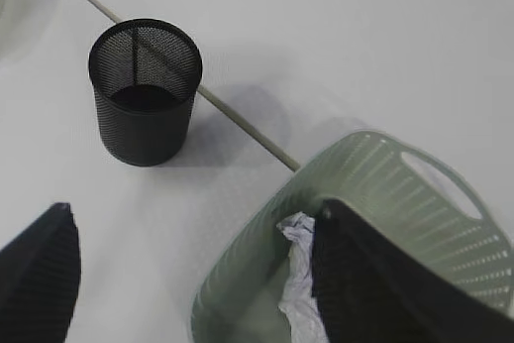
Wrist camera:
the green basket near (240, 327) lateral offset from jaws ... right by 1.4 inches
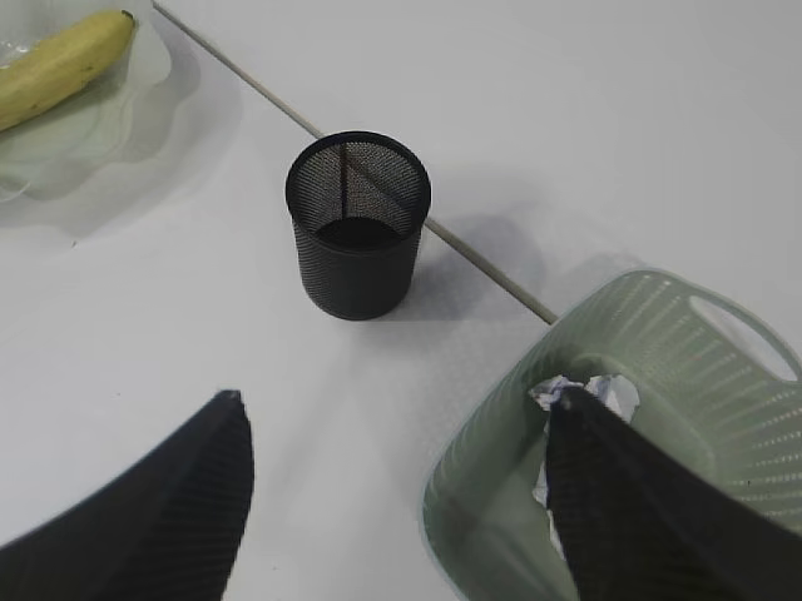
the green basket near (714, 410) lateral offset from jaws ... right by 8.0 inches
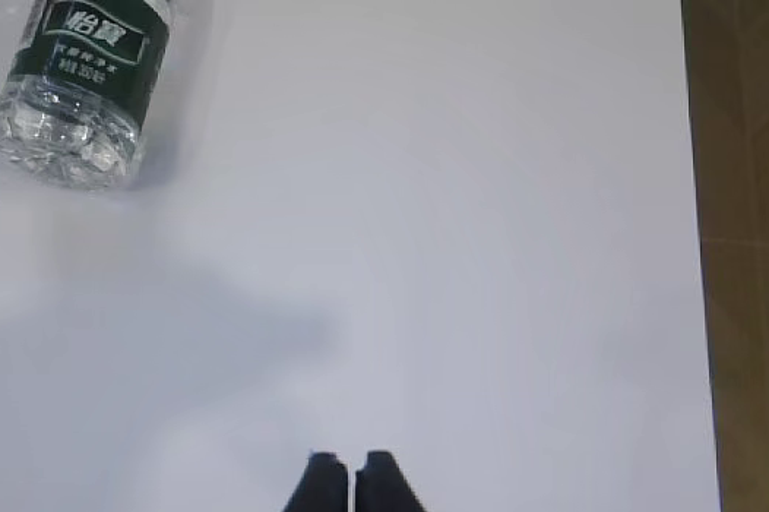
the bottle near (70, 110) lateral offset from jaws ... left by 4.6 inches
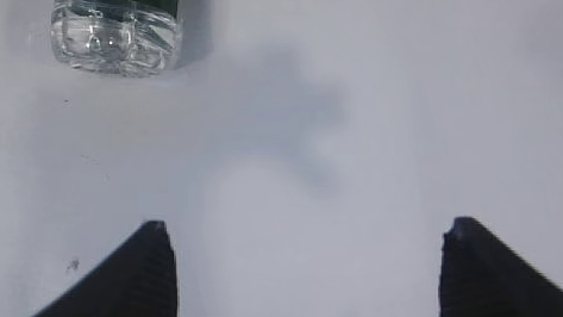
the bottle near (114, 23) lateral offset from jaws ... left by 3.6 inches
